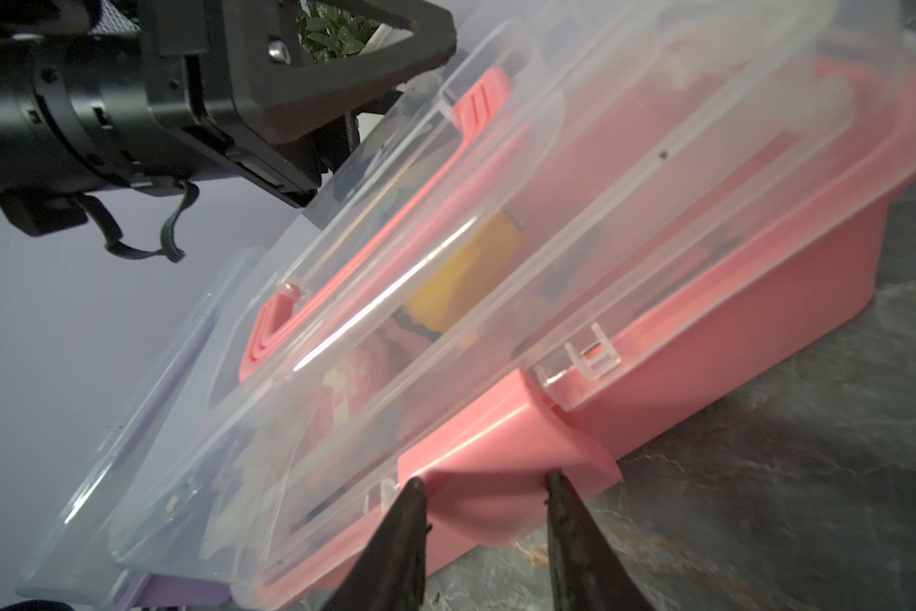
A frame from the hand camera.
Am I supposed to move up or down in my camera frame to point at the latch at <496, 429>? up
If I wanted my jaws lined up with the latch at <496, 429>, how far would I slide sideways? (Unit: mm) 3 mm right
